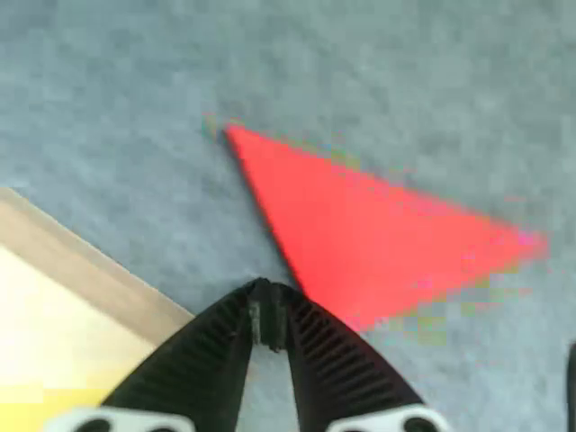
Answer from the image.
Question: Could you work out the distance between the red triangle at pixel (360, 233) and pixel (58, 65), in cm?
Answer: 9.1

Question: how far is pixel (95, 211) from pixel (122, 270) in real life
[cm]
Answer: 1.8

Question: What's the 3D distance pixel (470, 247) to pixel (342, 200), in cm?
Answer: 4.0

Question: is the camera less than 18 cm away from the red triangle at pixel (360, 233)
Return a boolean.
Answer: true

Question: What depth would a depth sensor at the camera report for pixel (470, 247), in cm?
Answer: 11.8

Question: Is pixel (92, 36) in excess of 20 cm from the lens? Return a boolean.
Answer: false

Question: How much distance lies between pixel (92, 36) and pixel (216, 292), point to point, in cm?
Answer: 7.4

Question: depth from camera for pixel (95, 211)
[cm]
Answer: 10.9

